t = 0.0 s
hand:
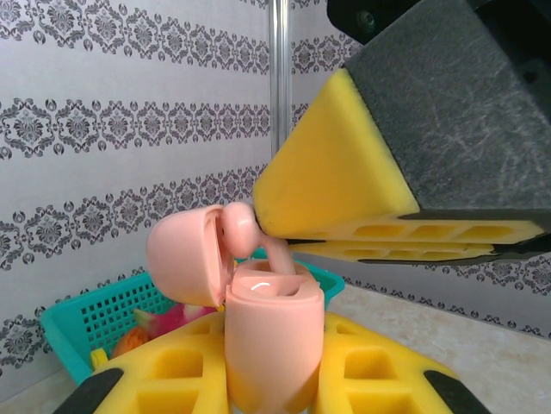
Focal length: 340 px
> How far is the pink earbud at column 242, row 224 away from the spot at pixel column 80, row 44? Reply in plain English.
Looks like 495 millimetres.
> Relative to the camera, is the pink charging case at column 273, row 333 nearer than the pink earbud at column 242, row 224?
Yes.
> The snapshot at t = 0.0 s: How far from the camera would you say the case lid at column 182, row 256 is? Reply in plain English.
Depth: 71 millimetres.
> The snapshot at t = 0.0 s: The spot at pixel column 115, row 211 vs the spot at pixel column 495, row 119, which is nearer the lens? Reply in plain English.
It looks like the spot at pixel column 495, row 119 is nearer.
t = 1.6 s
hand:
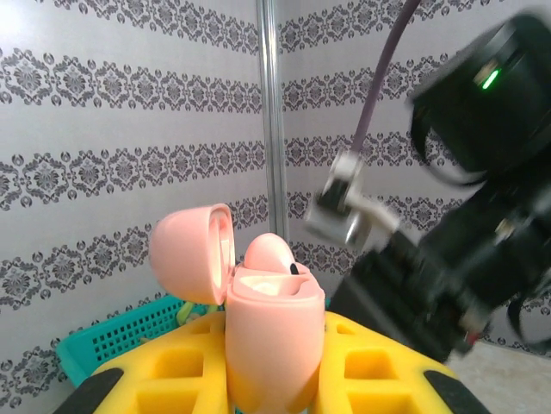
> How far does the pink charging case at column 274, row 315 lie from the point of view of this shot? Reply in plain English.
61 millimetres from the camera.
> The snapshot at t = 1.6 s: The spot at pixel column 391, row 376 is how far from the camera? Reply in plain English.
The spot at pixel column 391, row 376 sits about 66 millimetres away.
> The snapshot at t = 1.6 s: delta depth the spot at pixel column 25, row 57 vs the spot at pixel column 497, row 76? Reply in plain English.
The spot at pixel column 25, row 57 sits 280 millimetres further back.
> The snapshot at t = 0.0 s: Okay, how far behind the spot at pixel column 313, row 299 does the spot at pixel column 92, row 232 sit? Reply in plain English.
433 millimetres farther.
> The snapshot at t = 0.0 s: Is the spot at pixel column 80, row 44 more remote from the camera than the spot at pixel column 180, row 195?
No.
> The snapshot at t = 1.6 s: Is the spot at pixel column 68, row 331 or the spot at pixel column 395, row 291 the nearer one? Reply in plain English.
The spot at pixel column 395, row 291 is nearer.
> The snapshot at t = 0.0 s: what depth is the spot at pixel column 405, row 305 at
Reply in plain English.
Roughly 629 millimetres from the viewpoint.
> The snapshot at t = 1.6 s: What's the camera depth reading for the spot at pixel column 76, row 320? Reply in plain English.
Looks like 517 millimetres.
